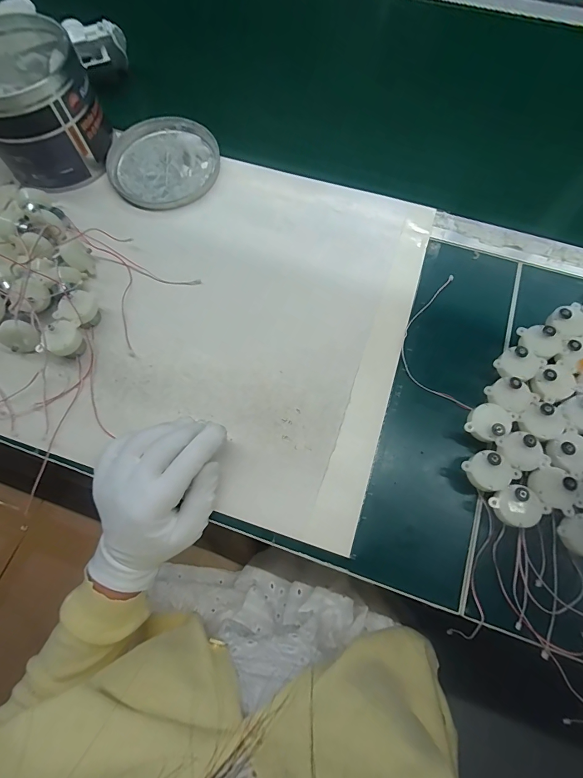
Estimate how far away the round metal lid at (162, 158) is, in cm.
43.8
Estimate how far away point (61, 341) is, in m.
0.337
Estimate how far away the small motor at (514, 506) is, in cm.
29.4
